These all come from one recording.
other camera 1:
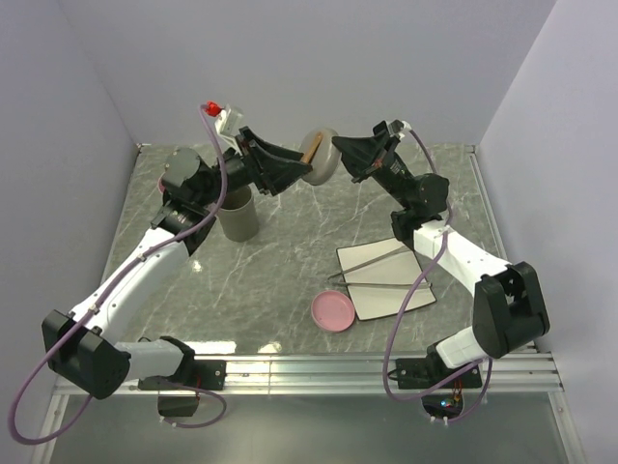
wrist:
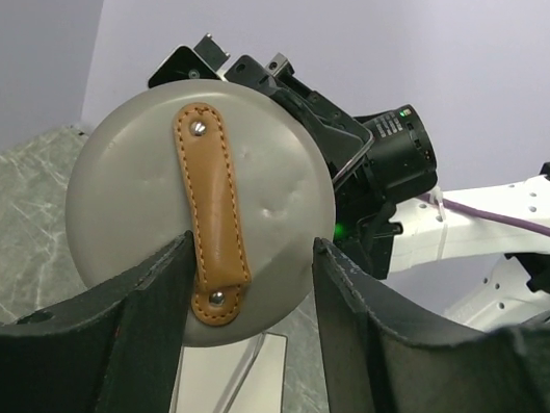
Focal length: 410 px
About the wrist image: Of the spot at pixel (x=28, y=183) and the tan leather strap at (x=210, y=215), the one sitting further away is the spot at pixel (x=28, y=183).
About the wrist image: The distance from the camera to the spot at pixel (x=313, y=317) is 74cm.
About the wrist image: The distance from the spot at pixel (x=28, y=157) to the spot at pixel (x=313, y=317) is 59cm.
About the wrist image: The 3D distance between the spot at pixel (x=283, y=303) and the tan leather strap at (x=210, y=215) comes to 4cm.
